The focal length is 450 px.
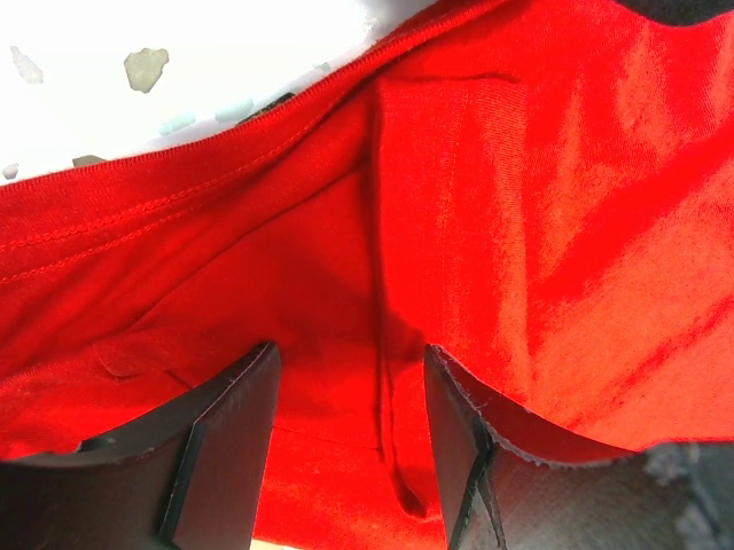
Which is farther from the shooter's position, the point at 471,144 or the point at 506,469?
the point at 471,144

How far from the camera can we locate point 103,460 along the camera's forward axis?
0.187ft

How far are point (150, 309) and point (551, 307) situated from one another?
0.458ft

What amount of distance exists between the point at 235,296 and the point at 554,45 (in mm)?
124

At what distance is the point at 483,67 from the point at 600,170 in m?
0.059

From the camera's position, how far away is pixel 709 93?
153 mm

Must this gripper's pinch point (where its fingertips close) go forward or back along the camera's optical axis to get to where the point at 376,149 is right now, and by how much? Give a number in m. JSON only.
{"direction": "back", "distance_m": 0.019}

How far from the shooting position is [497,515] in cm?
6.6

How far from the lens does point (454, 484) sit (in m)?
0.097

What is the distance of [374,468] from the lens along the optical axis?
172mm

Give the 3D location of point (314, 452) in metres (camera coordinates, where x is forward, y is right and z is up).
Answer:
(0.165, -0.022, -0.064)

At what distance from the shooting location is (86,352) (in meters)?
0.133

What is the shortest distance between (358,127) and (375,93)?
1.1cm

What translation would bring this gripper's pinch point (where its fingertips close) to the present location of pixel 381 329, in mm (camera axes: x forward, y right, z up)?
(2, 10, 7)

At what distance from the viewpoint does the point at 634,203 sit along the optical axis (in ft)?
0.539

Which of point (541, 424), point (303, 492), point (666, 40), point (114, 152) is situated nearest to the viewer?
point (541, 424)

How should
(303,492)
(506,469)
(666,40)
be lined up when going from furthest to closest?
(303,492) → (666,40) → (506,469)

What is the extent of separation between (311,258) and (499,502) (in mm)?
92

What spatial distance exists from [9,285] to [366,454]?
127mm

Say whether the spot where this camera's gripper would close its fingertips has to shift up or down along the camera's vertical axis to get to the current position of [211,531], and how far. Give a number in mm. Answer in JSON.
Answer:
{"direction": "down", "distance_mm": 24}

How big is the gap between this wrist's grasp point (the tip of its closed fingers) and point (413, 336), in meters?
0.022

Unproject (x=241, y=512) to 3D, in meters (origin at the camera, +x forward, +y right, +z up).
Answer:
(0.103, -0.031, -0.055)

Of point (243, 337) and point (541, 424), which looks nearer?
point (541, 424)

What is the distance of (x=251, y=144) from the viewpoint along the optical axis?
0.397ft

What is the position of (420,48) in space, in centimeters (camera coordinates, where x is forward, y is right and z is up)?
(12.5, 1.3, 6.5)

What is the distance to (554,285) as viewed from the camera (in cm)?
16.7
